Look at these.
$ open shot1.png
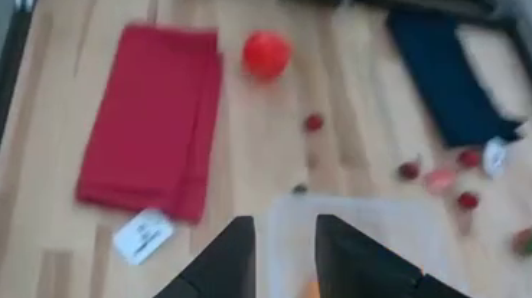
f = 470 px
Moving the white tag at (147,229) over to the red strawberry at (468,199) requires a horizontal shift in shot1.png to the right.
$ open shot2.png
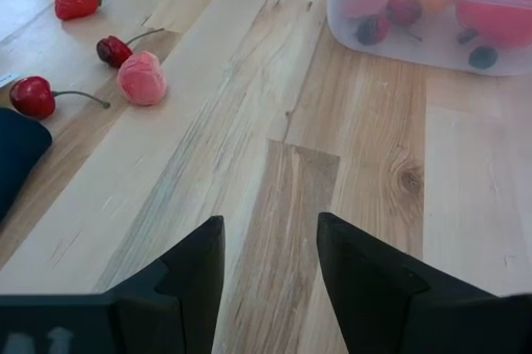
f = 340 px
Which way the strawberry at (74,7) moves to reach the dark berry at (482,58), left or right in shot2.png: right.
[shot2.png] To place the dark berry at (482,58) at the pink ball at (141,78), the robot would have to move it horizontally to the left in the image.
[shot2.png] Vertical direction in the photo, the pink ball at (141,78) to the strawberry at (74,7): up.
